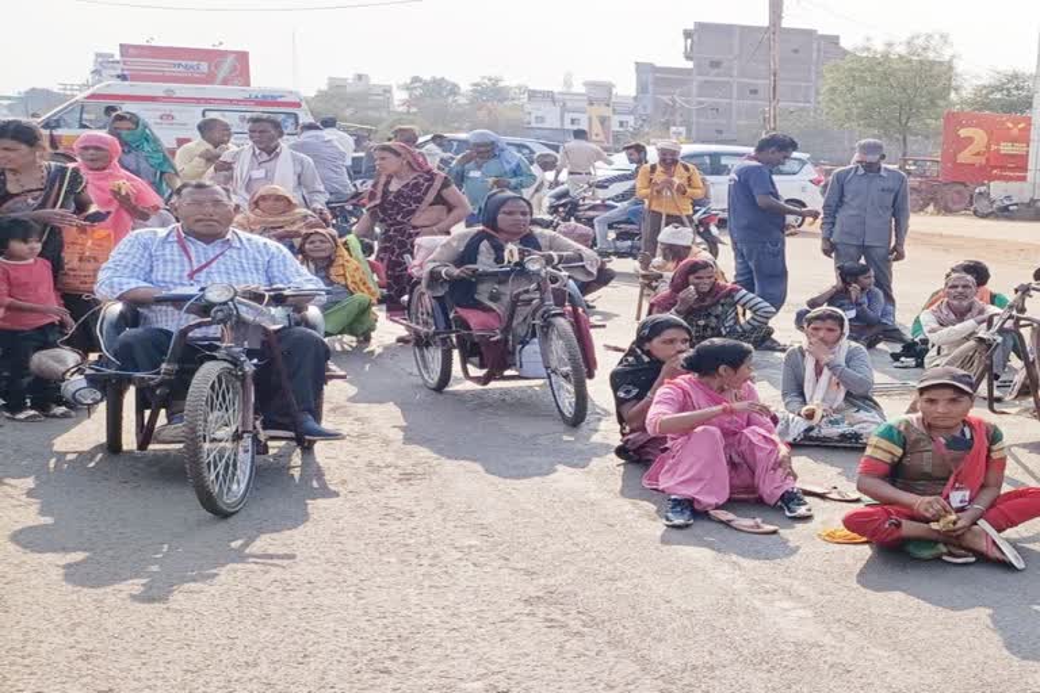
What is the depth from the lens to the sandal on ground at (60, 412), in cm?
783.6
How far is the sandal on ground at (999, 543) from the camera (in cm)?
499.2
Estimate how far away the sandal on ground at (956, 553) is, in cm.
504.7
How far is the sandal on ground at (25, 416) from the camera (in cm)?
771.5
